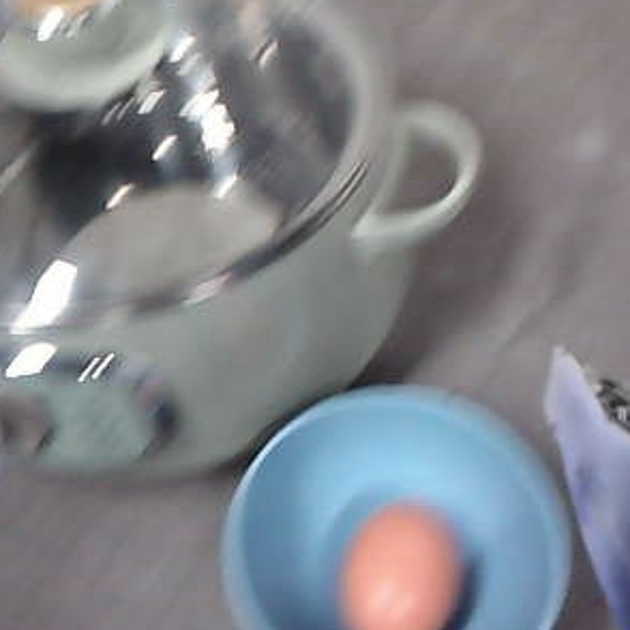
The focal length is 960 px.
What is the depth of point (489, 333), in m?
0.469
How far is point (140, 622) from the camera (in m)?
0.394
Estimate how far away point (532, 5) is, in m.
0.630
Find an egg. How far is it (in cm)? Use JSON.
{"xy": [401, 575], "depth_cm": 35.7}
